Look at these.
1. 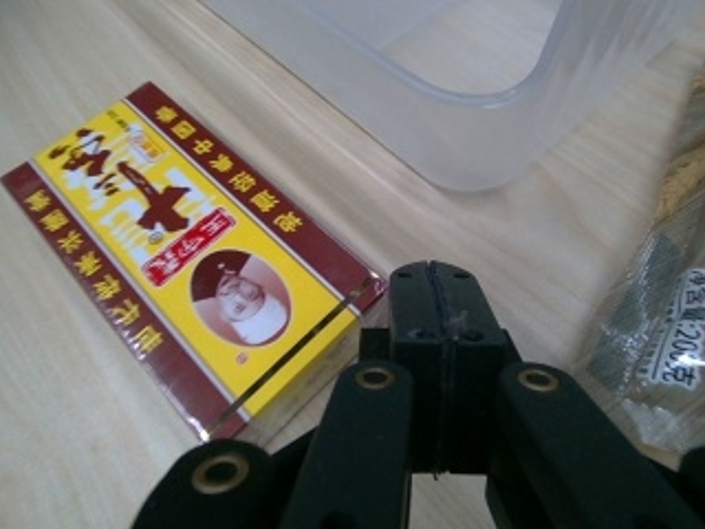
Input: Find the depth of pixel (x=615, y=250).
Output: roughly 14.7 cm
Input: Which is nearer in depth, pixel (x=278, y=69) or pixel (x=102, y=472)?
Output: pixel (x=102, y=472)
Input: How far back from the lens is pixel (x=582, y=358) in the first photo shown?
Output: roughly 13.1 cm
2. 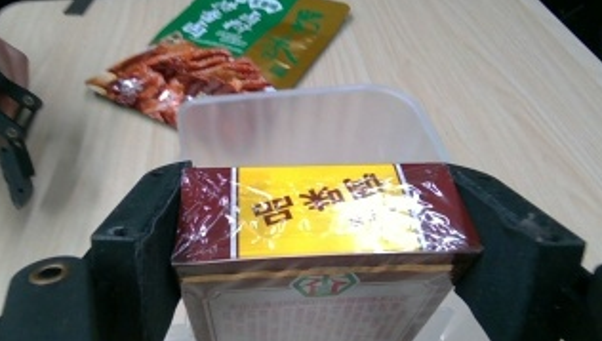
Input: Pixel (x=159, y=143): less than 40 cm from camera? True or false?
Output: true
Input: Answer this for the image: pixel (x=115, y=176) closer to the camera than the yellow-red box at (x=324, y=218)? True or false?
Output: false
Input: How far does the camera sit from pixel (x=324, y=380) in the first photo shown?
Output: roughly 13.1 cm
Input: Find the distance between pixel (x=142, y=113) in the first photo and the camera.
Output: roughly 16.9 cm
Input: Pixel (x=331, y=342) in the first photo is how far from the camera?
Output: roughly 12.1 cm
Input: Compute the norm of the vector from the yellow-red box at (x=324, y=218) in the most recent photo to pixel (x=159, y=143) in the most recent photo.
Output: roughly 26.2 cm
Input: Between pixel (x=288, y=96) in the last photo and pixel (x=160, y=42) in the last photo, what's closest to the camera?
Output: pixel (x=288, y=96) in the last photo
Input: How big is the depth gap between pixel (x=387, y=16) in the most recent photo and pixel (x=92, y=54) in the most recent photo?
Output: roughly 5.9 cm
